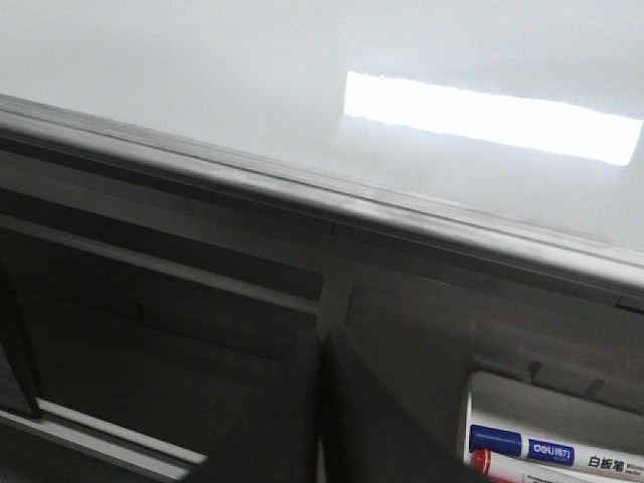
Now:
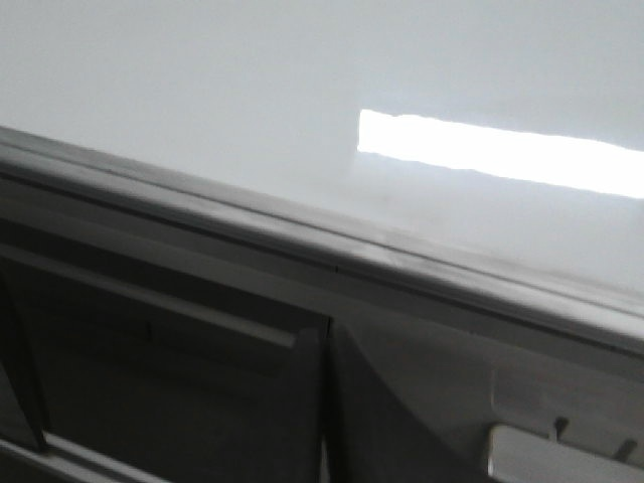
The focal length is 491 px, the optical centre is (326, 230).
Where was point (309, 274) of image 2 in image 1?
[303, 229]
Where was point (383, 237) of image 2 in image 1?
[372, 193]
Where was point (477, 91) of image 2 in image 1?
[457, 55]
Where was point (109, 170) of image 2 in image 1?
[110, 134]
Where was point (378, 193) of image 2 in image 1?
[367, 152]
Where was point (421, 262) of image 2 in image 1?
[406, 214]
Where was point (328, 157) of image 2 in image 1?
[319, 119]
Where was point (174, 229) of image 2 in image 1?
[174, 190]
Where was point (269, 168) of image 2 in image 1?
[263, 130]
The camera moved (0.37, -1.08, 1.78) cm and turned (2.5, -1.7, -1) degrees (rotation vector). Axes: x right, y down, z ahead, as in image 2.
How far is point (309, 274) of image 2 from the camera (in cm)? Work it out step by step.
Match in image 1: (303, 229)
Lens distortion: small
Corrected for the turn = (303, 229) rotated by (-2.5, 1.7, 1) degrees = (317, 250)
Disparity in y = 250 - 274 = -24 px
Pixels from centre = 250 - 230 = 20 px
Depth = (focal length * move down - pixels from centre * move ahead) / disparity = (491 * (-1.08) - 20 * 1.78) / (-24) = (-530.28 - 35.6) / (-24) = -565.88 / (-24) = 23.6 cm
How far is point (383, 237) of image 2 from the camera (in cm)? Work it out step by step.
Match in image 1: (372, 193)
Lens distortion: small
Corrected for the turn = (372, 193) rotated by (-2.5, 1.7, 1) degrees = (387, 215)
Disparity in y = 215 - 237 = -22 px
Pixels from centre = 215 - 230 = -15 px
Depth = (focal length * move down - pixels from centre * move ahead) / disparity = (491 * (-1.08) - (-15) * 1.78) / (-22) = (-530.28 - (-26.7)) / (-22) = -503.58 / (-22) = 22.9 cm
